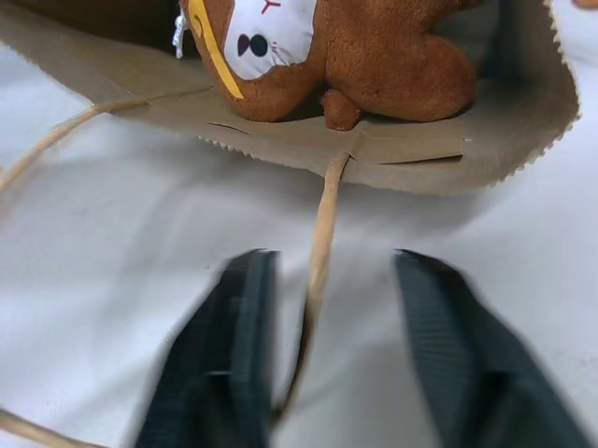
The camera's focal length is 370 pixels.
Q1. I'm wondering how far point (368,247) is from point (453,149). In cm, please. Reply in plain English.
A1. The actual distance between point (453,149) and point (368,247) is close to 4.4 cm.

Q2. What's the z-distance of point (387,226) from the camera, in cm? Reply in plain English.
A2. The camera depth at point (387,226) is 14.3 cm.

Q3. What's the distance from my viewpoint to point (368,247), in cm? Reply in plain English.
A3. The distance between the lens and point (368,247) is 13.5 cm.

Q4. What's the length of the vector from point (561,349) to point (86,420), in cm? Reply in plain English.
A4. The vector from point (561,349) to point (86,420) has a length of 14.6 cm.

Q5. need distance point (387,226) to point (287,222)
In cm, please. Reply in plain English.
A5. The distance from point (387,226) to point (287,222) is 4.0 cm.

Q6. Find out if point (453,149) is farther than 20 cm from the camera
Answer yes or no.
A6. No

Q7. From this vantage point, how far off is point (64,29), in cm? Reply in plain English.
A7. From the viewpoint of this photo, point (64,29) is 14.7 cm away.

